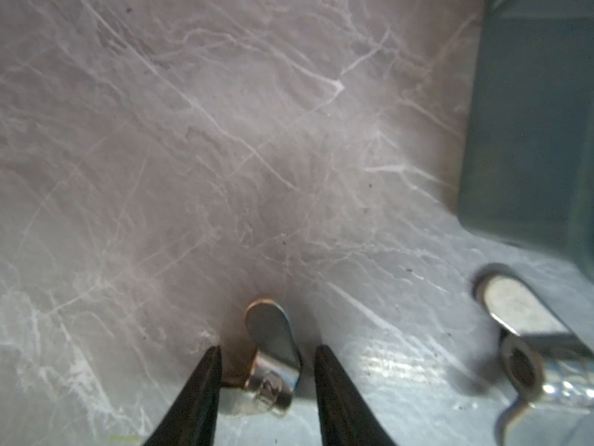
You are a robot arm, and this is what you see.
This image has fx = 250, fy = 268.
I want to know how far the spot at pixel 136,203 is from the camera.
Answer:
9.1 cm
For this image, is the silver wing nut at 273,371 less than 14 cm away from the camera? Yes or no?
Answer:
Yes
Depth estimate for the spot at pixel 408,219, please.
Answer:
9.5 cm
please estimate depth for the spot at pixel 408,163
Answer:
9.2 cm
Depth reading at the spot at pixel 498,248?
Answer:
9.7 cm
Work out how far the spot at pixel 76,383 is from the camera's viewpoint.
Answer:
9.9 cm
